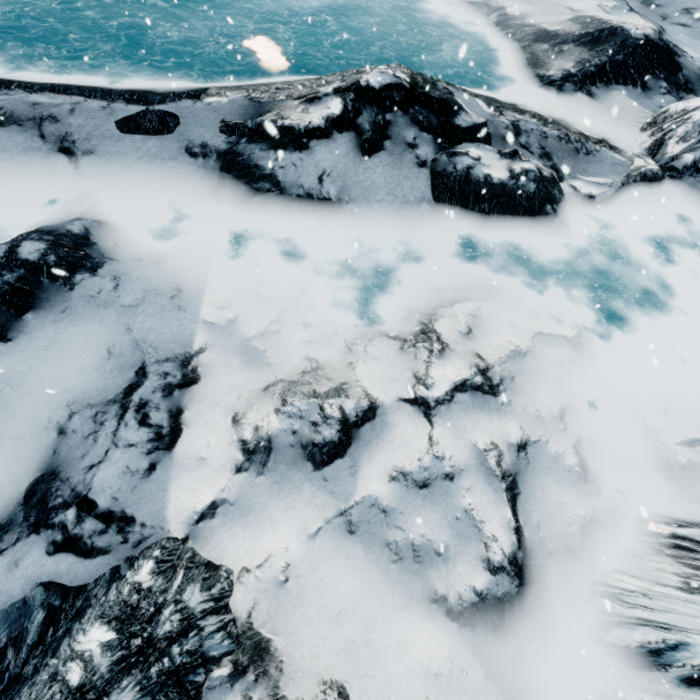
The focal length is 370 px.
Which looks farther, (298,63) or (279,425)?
(298,63)

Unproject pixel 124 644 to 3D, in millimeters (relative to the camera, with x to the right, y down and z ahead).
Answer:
(-1251, 1632, 2098)

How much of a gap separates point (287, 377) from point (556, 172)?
18.7 ft

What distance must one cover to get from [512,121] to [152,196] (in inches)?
234

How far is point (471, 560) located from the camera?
9.83 ft

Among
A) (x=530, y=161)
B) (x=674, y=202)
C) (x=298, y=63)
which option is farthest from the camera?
(x=298, y=63)

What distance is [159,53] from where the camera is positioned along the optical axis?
748cm

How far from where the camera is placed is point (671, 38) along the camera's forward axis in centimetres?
996

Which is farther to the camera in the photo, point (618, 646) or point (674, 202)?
point (674, 202)

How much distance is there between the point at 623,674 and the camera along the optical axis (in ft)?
9.58

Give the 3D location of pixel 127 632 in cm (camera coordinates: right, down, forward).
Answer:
(-127, 161, 216)

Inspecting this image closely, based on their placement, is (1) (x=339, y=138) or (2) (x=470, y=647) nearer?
(2) (x=470, y=647)

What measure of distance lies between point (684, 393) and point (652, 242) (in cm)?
282

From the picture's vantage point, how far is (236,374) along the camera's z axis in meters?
3.72

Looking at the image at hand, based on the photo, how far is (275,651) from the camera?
260cm

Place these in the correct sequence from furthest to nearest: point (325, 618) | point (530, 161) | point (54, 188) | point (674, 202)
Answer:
point (674, 202) → point (530, 161) → point (54, 188) → point (325, 618)

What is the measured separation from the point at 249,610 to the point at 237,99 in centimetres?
674

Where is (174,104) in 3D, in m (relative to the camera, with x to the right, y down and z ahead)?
(-2.76, -3.88, 5.76)

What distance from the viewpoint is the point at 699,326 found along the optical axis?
16.1 ft

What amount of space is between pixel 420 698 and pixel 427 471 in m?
1.52

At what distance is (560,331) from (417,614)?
3451 mm

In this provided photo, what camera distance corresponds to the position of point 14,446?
322 cm

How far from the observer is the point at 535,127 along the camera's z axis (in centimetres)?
636
